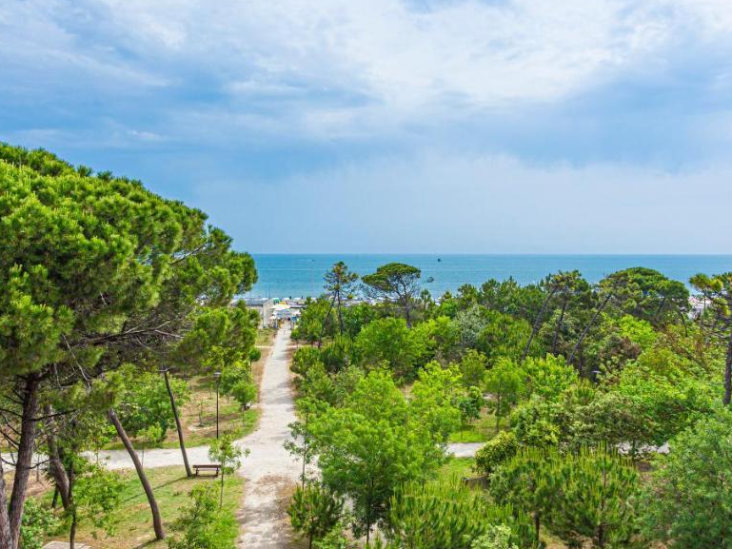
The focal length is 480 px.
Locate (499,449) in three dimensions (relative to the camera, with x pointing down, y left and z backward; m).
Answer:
(6.93, -5.27, -19.21)

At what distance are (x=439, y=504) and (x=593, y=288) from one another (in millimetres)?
29306

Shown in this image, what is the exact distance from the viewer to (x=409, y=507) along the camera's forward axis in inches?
508

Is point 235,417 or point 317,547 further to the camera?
point 235,417

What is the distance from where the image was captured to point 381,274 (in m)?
54.8

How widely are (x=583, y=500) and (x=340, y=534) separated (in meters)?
6.72

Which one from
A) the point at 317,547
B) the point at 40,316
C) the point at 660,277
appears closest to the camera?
the point at 40,316

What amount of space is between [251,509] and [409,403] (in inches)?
277

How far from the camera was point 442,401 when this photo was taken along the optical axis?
21.7m

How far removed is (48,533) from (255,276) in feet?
34.0

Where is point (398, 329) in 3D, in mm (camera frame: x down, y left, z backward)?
(4125, -2416, -35951)

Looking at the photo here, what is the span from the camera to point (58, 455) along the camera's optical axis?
580 inches

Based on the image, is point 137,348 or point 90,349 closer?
point 90,349

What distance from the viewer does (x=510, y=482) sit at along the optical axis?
15.4 metres

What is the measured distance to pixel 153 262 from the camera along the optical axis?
1061 cm

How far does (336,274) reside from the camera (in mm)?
47025

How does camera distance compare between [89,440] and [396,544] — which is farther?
[89,440]

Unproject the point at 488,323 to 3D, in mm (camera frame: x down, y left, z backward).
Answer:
(4355, -10761, -42276)

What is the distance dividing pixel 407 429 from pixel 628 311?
39719mm

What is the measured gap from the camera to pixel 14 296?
792 cm

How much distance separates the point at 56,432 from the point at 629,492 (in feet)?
52.6

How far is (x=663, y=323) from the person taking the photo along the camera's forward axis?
4094 cm

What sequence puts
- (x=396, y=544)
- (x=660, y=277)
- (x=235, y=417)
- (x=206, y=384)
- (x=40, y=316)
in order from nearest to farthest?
(x=40, y=316), (x=396, y=544), (x=235, y=417), (x=206, y=384), (x=660, y=277)
